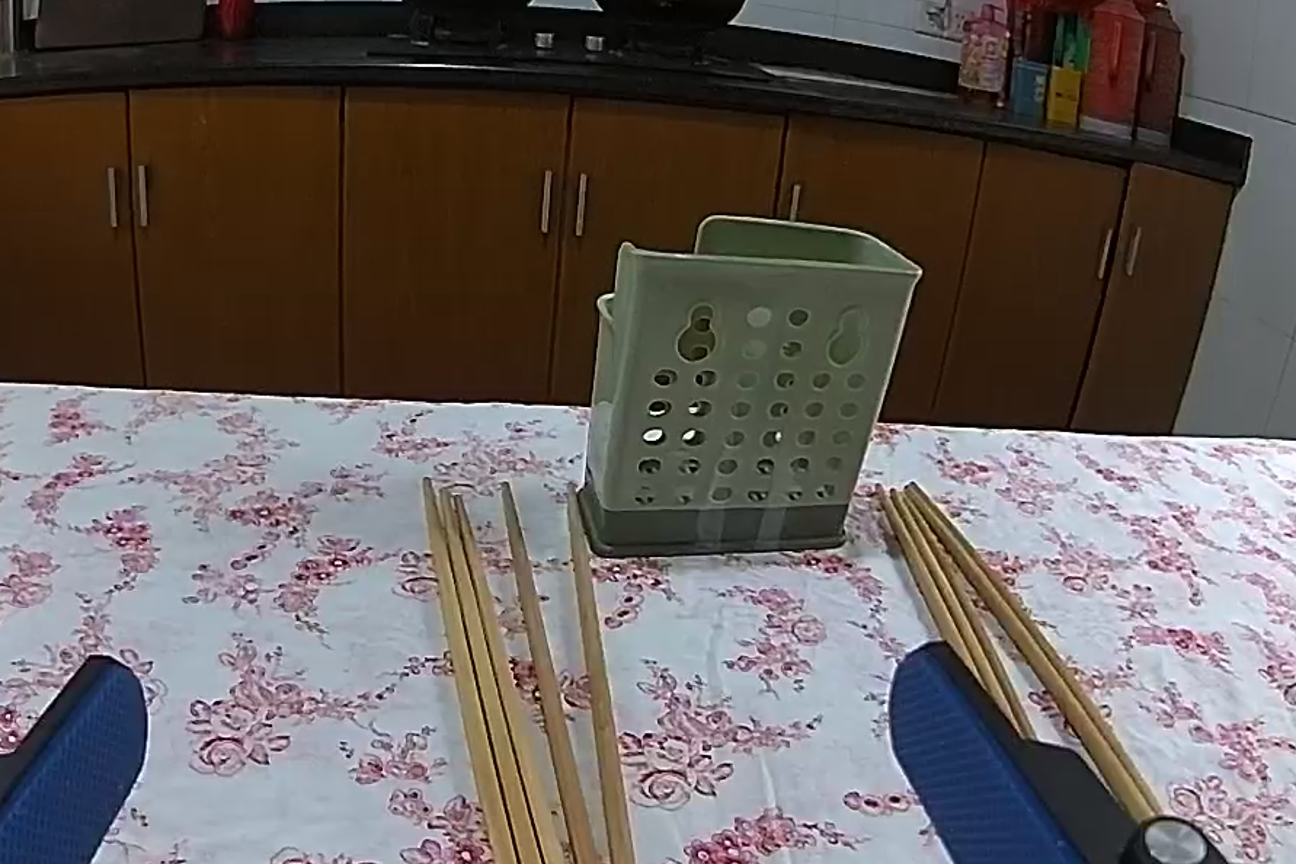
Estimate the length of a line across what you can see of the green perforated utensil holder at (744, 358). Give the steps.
Real size ≈ 15.5 cm
Edge pixels: (739, 550), (765, 219)
Apparent size = √((765 - 739)² + (550 - 219)²) = 332 px
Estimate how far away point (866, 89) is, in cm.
174.1
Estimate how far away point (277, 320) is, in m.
1.560
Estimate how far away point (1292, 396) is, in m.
1.380
